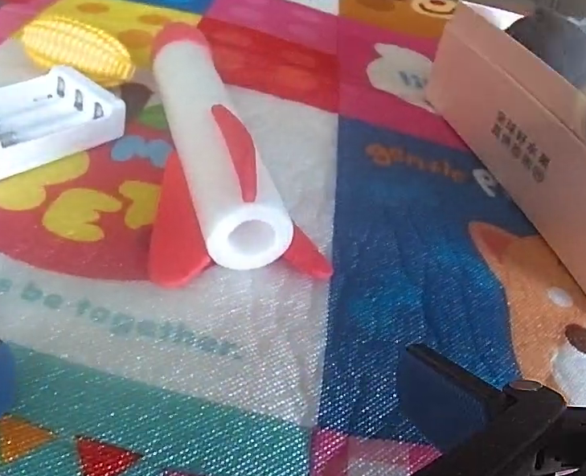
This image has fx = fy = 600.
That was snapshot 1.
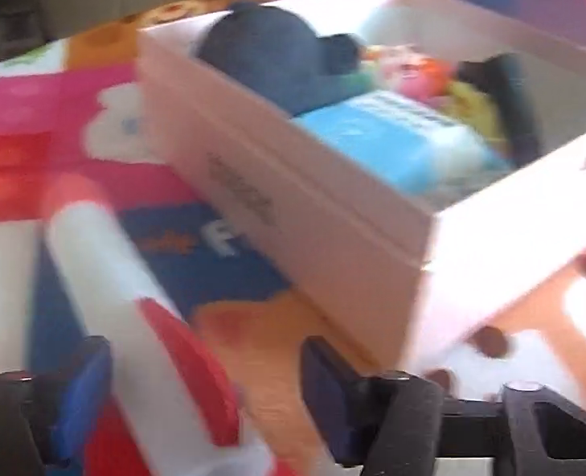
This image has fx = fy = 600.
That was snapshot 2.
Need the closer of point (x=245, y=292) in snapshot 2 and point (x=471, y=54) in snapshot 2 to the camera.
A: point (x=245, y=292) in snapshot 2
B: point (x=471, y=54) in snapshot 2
A
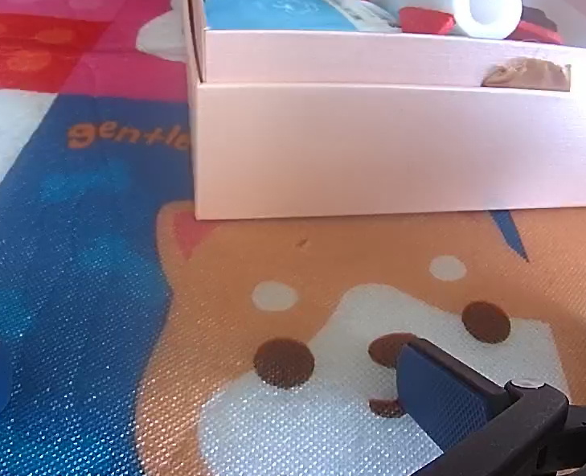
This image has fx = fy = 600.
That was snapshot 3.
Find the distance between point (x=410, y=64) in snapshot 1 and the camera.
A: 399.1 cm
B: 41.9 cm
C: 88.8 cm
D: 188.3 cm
B
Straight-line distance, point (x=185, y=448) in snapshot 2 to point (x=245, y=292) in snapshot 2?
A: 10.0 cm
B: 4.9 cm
A
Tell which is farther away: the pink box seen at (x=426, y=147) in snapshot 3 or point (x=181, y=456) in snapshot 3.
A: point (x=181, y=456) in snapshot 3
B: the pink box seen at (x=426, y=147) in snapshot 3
B
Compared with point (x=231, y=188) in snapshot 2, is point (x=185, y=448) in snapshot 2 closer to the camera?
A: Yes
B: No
A
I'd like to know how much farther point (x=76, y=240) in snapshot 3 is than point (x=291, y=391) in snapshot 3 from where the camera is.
3.3 cm
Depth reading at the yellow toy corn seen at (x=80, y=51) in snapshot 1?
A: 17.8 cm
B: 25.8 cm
B
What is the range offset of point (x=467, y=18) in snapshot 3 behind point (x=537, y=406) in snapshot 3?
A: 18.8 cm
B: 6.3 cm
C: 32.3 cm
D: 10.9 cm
D
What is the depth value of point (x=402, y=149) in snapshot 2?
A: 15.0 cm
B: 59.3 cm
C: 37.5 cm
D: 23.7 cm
D
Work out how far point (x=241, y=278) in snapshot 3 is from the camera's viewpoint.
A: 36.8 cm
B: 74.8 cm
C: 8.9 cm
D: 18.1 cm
D
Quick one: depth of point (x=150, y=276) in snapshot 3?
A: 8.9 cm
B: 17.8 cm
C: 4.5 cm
B
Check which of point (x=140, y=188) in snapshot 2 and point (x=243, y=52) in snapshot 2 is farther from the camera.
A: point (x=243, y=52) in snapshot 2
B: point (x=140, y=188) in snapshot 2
B
